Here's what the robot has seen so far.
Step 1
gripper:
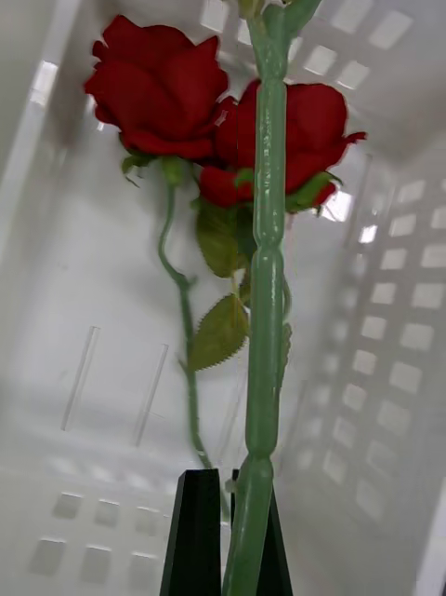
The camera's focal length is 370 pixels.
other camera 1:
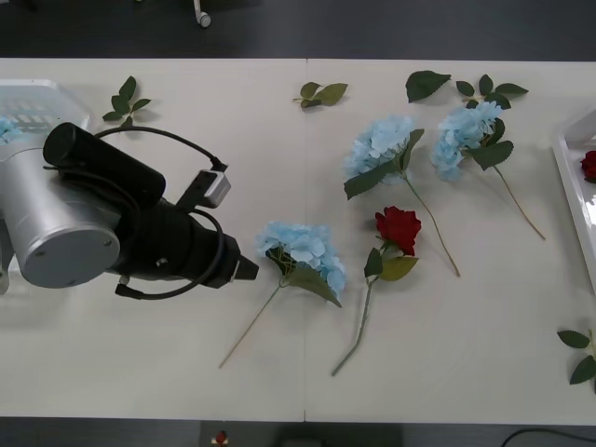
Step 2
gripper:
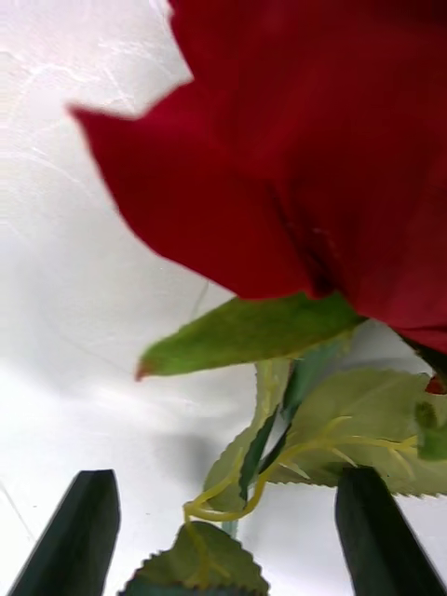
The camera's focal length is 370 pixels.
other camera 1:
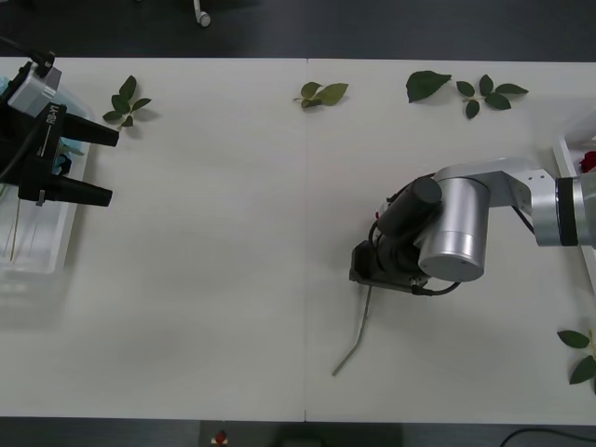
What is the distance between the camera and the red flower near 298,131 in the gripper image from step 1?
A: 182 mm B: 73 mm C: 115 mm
A
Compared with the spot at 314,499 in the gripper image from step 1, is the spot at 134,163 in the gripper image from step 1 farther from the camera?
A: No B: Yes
A
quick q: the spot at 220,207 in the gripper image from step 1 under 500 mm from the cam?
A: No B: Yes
B
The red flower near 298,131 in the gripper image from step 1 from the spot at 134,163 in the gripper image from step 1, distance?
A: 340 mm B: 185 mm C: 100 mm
C
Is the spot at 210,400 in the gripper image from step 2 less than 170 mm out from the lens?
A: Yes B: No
A
